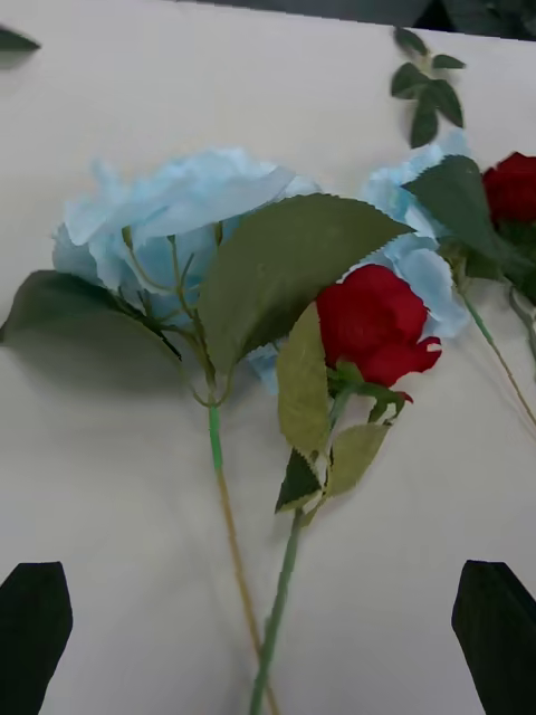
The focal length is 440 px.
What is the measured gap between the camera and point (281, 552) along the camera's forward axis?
0.803ft

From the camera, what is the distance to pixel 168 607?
21.3 cm

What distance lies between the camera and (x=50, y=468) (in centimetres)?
21.1

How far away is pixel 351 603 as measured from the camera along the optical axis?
0.252 metres

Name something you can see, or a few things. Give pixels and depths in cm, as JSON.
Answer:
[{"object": "blue hydrangea", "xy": [185, 230], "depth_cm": 17.1}]

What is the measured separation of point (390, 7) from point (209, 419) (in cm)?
250.9

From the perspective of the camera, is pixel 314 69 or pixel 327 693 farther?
pixel 314 69

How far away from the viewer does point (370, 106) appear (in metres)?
0.403

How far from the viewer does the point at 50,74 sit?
276 millimetres

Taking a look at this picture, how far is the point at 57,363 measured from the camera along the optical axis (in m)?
0.226

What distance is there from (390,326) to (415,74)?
1.161 ft

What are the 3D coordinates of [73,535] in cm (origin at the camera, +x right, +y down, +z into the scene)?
(-9.1, 8.5, 20.6)

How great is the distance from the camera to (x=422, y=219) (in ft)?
0.879

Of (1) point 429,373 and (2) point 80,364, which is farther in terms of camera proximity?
(1) point 429,373

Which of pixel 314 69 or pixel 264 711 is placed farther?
pixel 314 69

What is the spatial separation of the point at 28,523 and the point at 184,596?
0.083 metres

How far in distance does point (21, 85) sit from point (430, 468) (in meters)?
0.363

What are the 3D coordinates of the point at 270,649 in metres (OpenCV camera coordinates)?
(0.003, 0.153, 0.227)
